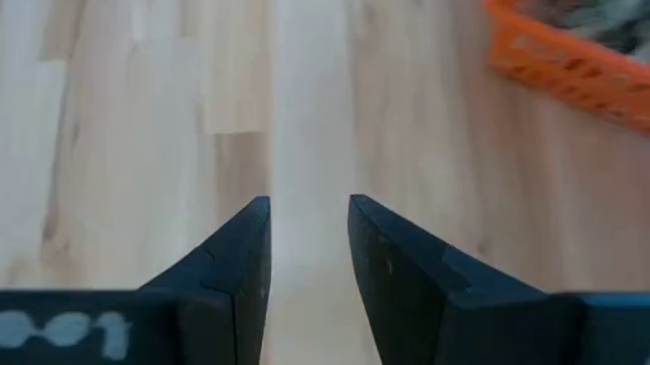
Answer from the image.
sideways and up-down end effector shift to the orange bin seen at 604,82: Right by 11.1 cm, up by 2.6 cm.
axial distance tip to the orange bin seen at 604,82: 5.1 cm.
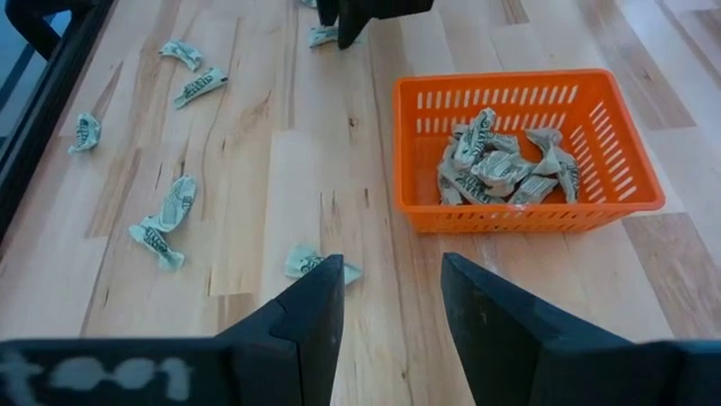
sideways and up-down end effector shift to the orange bin seen at 569,100: Right by 14.5 cm, up by 3.7 cm.
axial distance tip to the orange bin seen at 569,100: 18.8 cm.
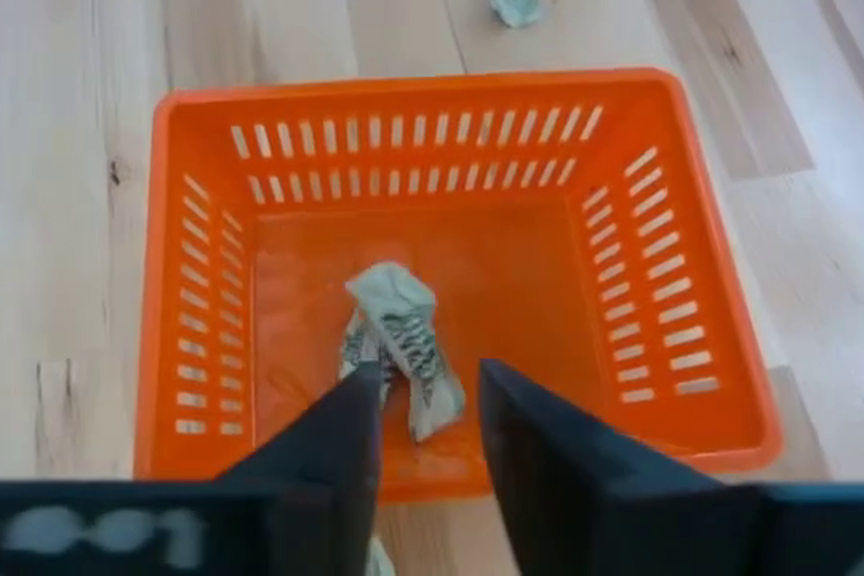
sideways and up-down end effector shift to the orange bin seen at 509,181: Right by 3.4 cm, up by 2.9 cm.
axial distance tip to the orange bin seen at 509,181: 9.6 cm.
